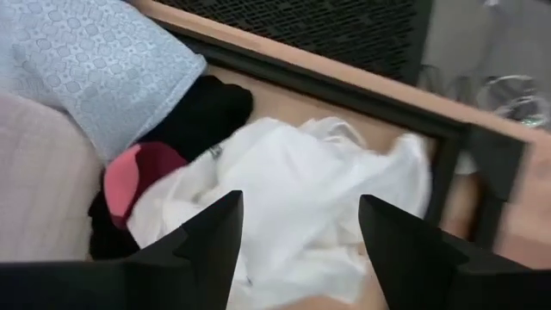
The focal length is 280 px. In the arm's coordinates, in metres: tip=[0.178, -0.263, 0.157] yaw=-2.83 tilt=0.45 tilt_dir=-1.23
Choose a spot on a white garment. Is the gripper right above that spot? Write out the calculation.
White garment: pixel (303, 171)
Spot straight below the gripper: (292, 193)
Error right in the image ≈ 0.008 m
Error up in the image ≈ 0.016 m
Image right, in the arm's axes = (cos(yaw), sin(yaw)) = (cos(-2.83), sin(-2.83)) = (-0.952, -0.307)
Image up, in the arm's axes = (-sin(yaw), cos(yaw)) = (0.307, -0.952)
Move = error right × image right + error up × image up = 0.008 × (-0.952, -0.307) + 0.016 × (0.307, -0.952) = (-0.003, -0.018) m
New position = tip + move = (0.178, -0.263) + (-0.003, -0.018) = (0.175, -0.281) m
Length of the move = √((-0.003)² + (-0.018)²) = 0.018 m
Lined up (within 0.02 m)? 0.018 < 0.02, so yes
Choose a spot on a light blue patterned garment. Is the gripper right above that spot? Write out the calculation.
Light blue patterned garment: pixel (98, 64)
Spot straight below the gripper: (292, 193)
Error right in the image ≈ -0.134 m
Error up in the image ≈ 0.087 m
Image right, in the arm's axes = (cos(yaw), sin(yaw)) = (cos(-2.83), sin(-2.83)) = (-0.952, -0.307)
Image up, in the arm's axes = (-sin(yaw), cos(yaw)) = (0.307, -0.952)
Move = error right × image right + error up × image up = -0.134 × (-0.952, -0.307) + 0.087 × (0.307, -0.952) = (0.154, -0.042) m
New position = tip + move = (0.178, -0.263) + (0.154, -0.042) = (0.332, -0.305) m
Length of the move = √(0.154² + (-0.042)²) = 0.160 m
Lined up (within 0.02 m)? 0.160 ≥ 0.02, so no
